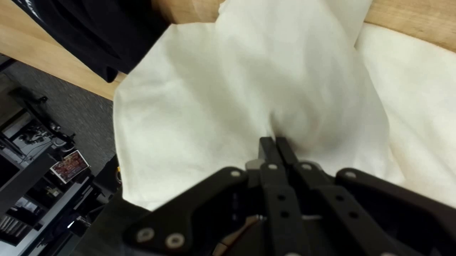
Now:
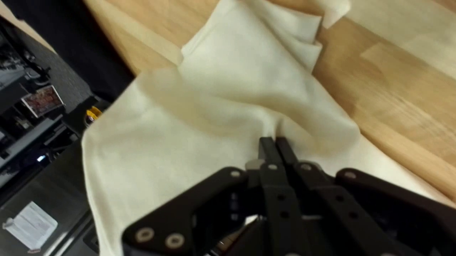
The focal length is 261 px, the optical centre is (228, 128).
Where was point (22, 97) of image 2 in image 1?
[51, 166]
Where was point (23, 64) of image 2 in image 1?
[50, 135]
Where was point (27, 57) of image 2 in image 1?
[53, 127]
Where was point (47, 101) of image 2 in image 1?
[74, 166]
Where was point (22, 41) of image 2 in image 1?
[48, 114]
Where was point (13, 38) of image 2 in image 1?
[40, 113]
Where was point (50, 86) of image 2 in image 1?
[76, 151]
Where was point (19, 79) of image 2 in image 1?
[47, 150]
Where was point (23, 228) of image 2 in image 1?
out of view
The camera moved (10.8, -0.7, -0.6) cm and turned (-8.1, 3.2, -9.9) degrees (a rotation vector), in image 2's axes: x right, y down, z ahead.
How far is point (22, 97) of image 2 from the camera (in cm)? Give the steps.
Same point in image 1: (51, 166)
Lens distortion: small
Without the rotation = (51, 166) rotated by (8.1, -3.2, 9.9) degrees = (28, 96)
Parallax in x = 28 - 22 = 6 px, too small to triangulate
Estimated depth ≈ 452.4 cm
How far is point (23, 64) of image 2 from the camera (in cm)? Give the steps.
Same point in image 1: (50, 135)
Lens distortion: small
Without the rotation = (50, 135) rotated by (8.1, -3.2, 9.9) degrees = (30, 64)
Parallax in x = 30 - 23 = 7 px, too small to triangulate
Estimated depth ≈ 443.7 cm
